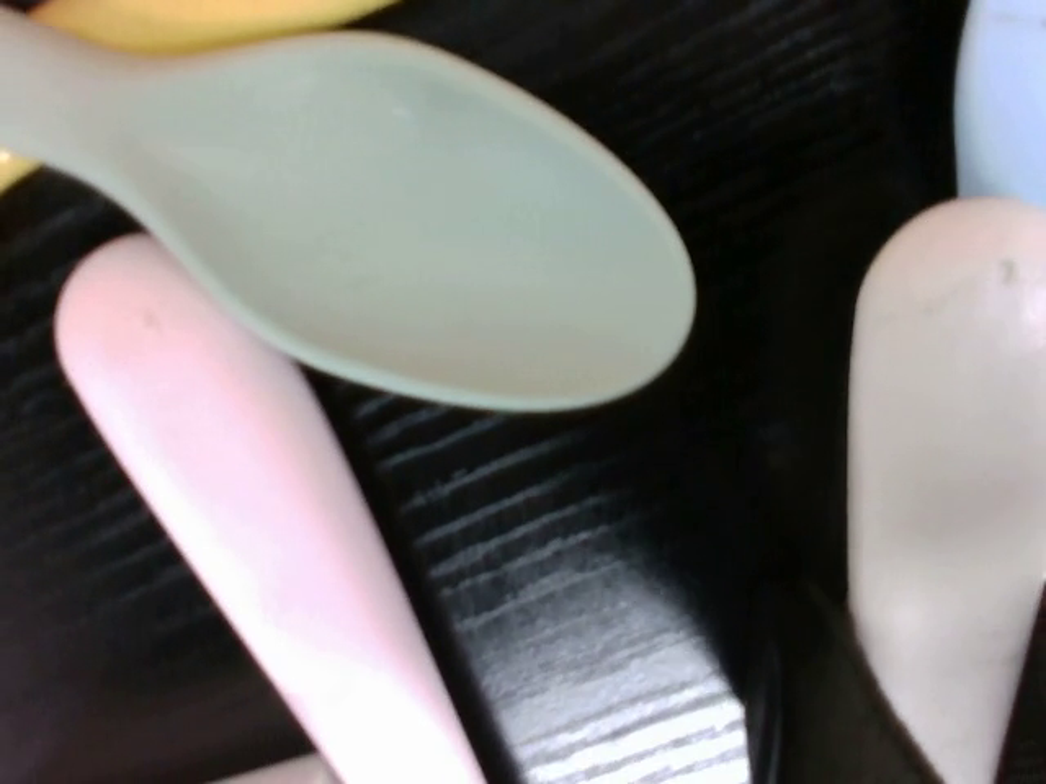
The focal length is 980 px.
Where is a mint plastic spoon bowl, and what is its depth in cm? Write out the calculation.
Position in the image: (442, 245)
Opposite edges: (294, 357), (382, 34)
Size in pixels = √((382 − 294)² + (357 − 34)²) = 335 px
Physical size ≈ 3.3 cm
Distance = focal length × physical size / size in pixels = 980 × 3.3 / 335 = 9.7 cm
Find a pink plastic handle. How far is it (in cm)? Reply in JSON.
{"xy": [245, 507], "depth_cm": 10.6}
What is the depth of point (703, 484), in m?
0.11
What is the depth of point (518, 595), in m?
0.12
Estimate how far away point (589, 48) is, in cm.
9.8
